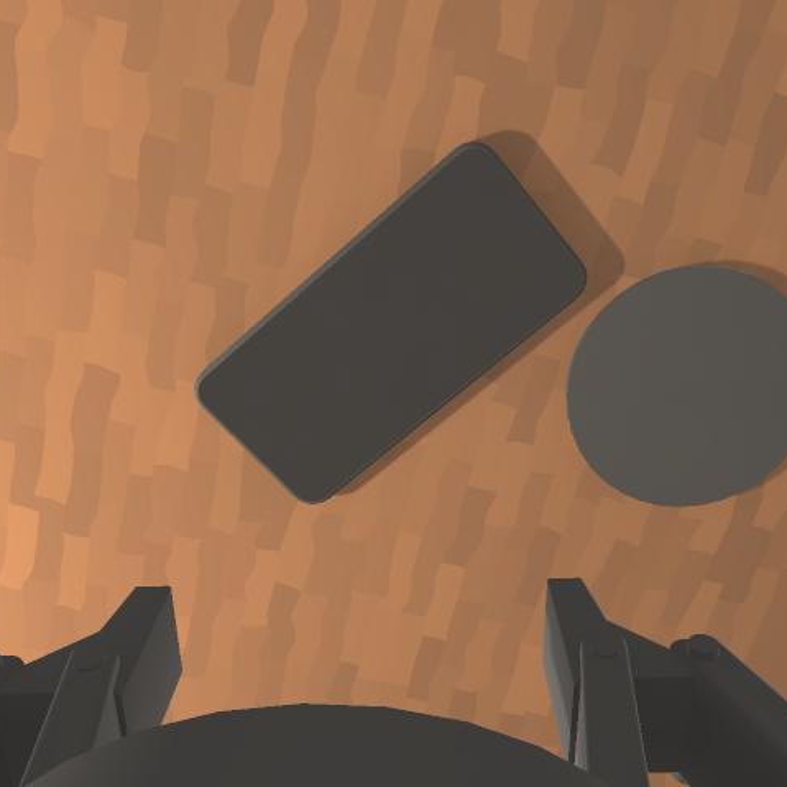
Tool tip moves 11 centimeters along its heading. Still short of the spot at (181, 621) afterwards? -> yes
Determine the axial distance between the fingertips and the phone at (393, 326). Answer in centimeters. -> 17.6 centimeters
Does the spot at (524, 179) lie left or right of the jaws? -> right
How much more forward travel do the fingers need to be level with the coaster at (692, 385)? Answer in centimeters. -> 17.8 centimeters
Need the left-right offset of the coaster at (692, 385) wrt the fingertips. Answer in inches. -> 4.7 inches right
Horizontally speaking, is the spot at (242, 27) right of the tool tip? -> no
